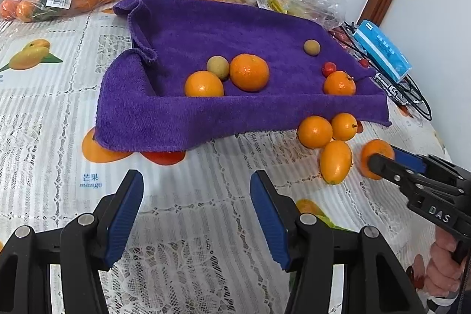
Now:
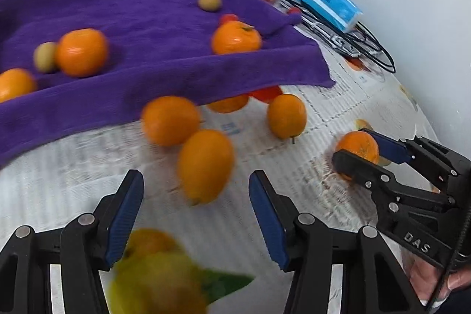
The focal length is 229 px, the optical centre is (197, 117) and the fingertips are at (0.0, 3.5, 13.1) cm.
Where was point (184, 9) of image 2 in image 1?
[293, 50]
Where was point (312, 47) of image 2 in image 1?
[382, 96]
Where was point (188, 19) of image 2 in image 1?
[299, 59]
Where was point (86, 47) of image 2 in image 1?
[258, 69]
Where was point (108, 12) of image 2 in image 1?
[239, 39]
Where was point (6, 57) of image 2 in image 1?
[161, 55]
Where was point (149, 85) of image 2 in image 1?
[306, 108]
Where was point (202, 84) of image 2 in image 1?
[328, 113]
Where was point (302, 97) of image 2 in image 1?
[372, 131]
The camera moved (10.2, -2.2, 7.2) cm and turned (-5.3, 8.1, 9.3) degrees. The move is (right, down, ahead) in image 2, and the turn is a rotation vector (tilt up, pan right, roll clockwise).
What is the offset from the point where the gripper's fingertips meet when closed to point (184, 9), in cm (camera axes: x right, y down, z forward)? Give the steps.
Match in image 1: (293, 50)
Lens distortion: too large to triangulate
Depth ≈ 26.4 cm
Right of the camera ≈ -1.6 cm
Down from the camera ≈ -13.5 cm
Offset = (right, down, depth) - fingertips = (-1.6, -13.5, 26.4) - (0.0, 3.5, 13.1) = (-1.6, -17.0, 13.3) cm
Between the fingers? no
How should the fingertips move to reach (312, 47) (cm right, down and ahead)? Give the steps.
Match in image 1: (382, 96)
Lens distortion: too large to triangulate
Depth ≈ 19.9 cm
Right of the camera ≈ 11.4 cm
Down from the camera ≈ -7.0 cm
Offset = (right, down, depth) - fingertips = (11.4, -7.0, 19.9) - (0.0, 3.5, 13.1) = (11.4, -10.5, 6.8) cm
Between the fingers? no
